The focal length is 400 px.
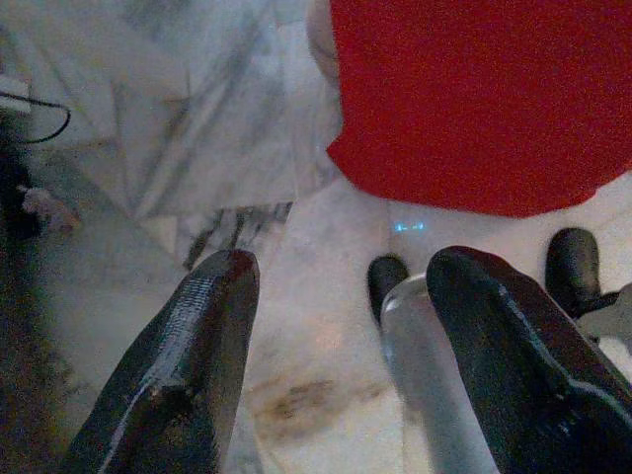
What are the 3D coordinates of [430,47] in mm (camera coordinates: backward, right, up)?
(-269, 76, 128)

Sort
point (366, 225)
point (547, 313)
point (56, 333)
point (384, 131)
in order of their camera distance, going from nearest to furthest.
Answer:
point (547, 313)
point (384, 131)
point (366, 225)
point (56, 333)

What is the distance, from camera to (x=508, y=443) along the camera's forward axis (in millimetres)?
68

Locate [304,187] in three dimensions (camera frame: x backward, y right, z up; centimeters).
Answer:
(-63.9, -2.2, 7.9)

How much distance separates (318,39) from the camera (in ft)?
1.48

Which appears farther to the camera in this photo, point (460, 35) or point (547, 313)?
point (460, 35)

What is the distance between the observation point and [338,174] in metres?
0.63

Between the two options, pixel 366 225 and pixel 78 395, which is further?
pixel 78 395

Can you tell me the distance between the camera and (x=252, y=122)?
2.110ft

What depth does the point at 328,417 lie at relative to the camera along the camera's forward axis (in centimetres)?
66.4

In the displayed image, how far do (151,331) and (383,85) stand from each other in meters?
0.29

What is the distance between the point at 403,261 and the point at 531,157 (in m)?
0.28

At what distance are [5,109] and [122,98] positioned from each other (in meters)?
0.18

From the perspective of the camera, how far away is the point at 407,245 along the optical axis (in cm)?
62.8

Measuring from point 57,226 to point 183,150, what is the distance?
0.26 meters

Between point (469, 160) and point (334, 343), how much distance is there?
0.38 metres

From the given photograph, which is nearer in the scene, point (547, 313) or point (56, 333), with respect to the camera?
point (547, 313)

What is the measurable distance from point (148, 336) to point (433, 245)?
595mm

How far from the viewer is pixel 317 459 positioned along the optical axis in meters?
0.67

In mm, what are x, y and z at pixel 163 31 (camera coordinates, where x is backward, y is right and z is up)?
(-651, -255, 338)

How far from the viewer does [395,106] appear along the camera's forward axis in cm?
33.4

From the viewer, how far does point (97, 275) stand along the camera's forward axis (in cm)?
71.0

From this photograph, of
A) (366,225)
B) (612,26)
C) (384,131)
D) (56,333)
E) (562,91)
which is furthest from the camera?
(56,333)
